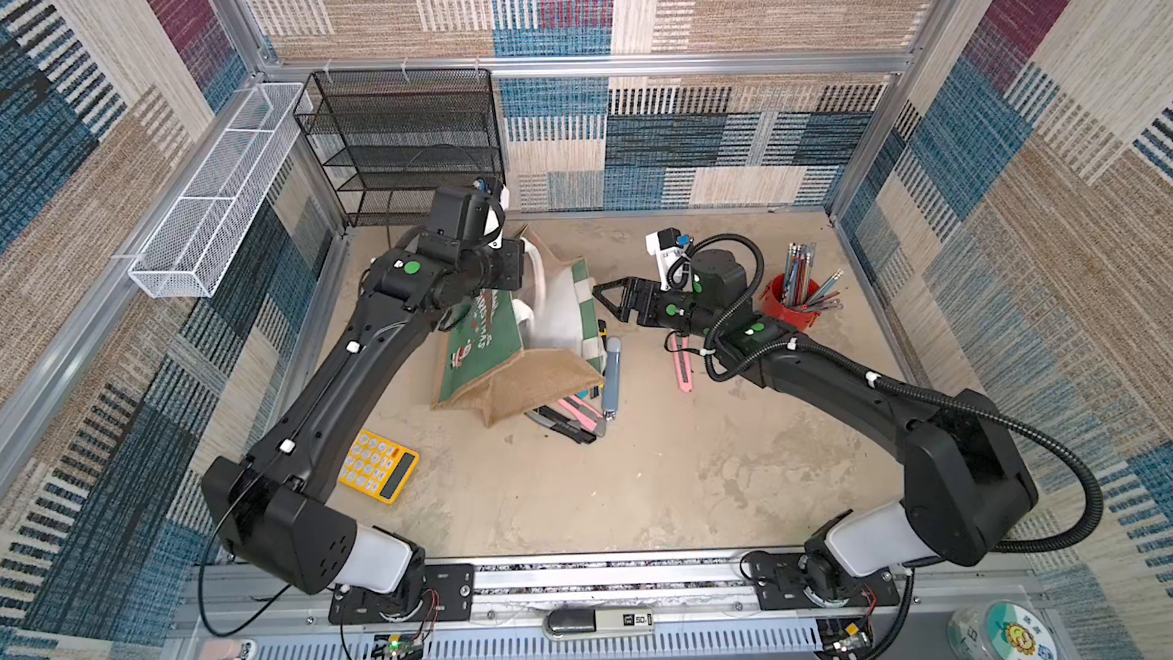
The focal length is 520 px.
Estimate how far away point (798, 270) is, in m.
0.950
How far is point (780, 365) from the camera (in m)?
0.592
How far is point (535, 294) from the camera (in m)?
0.885
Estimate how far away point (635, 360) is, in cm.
99.0
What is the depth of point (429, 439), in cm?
90.1
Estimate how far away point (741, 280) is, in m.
0.646
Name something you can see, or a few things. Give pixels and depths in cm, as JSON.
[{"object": "black wire mesh shelf", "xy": [379, 150], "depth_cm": 112.4}, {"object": "red pencil cup", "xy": [774, 298], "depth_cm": 93.5}, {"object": "pencils in cup", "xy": [798, 259], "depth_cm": 94.8}]
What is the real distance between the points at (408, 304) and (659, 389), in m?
0.584
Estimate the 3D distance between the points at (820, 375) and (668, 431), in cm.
39.7
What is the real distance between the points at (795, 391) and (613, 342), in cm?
45.2
